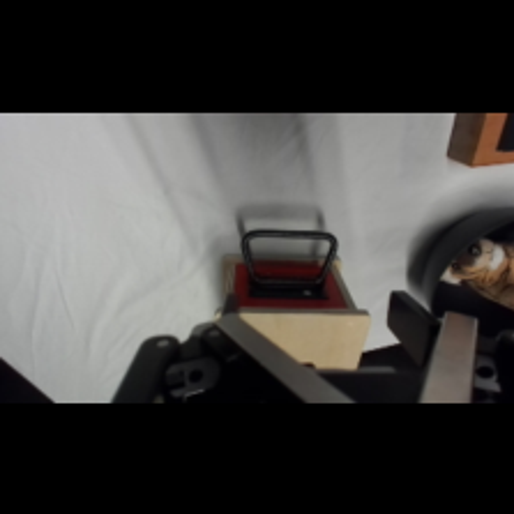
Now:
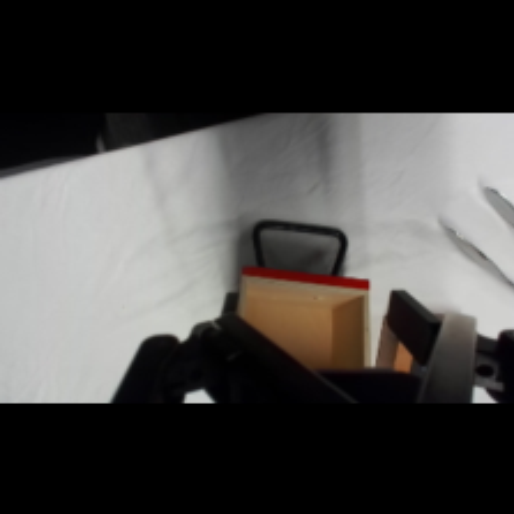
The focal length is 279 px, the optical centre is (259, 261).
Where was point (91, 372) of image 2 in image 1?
[108, 198]
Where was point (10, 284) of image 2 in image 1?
out of view
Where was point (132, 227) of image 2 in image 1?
out of view
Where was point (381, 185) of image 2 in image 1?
out of view
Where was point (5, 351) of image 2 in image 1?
[1, 179]
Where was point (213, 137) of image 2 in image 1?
out of view
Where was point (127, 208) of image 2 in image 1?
out of view
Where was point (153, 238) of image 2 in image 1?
out of view
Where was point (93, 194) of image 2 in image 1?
out of view
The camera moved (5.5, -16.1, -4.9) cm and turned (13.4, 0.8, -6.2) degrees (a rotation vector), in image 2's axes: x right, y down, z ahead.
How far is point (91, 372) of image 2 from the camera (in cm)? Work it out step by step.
Match in image 1: (108, 198)
Lens distortion: small
Without the rotation = (108, 198) rotated by (-13.4, -0.8, 6.2) degrees = (112, 248)
Parallax in y = 248 - 372 = -124 px
Pixels from centre = 248 - 261 = -13 px
Depth = (focal length · move down - pixels from centre · move ahead) / parallax = (279 · (-16.1) - (-13) · (-4.9)) / (-124) = (-4491.9 - 63.7) / (-124) = -4555.6 / (-124) = 36.7 cm
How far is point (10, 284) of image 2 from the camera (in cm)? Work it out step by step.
Match in image 1: out of view, so can't triangulate
Estimated depth ≈ 32.7 cm
